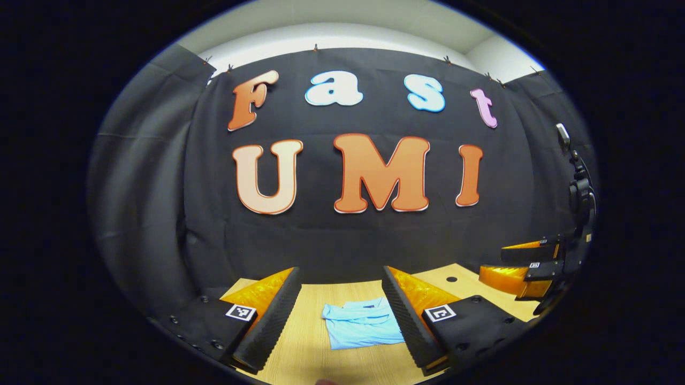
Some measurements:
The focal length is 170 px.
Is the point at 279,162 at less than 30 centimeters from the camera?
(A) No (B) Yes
A
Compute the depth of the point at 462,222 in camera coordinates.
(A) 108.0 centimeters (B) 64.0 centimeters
B
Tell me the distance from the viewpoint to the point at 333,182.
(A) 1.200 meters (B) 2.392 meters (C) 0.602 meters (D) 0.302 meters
C
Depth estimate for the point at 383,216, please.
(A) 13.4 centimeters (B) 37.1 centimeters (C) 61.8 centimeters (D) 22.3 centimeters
C
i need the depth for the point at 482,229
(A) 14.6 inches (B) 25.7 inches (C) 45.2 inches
B
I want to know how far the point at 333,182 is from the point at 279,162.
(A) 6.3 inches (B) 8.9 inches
B
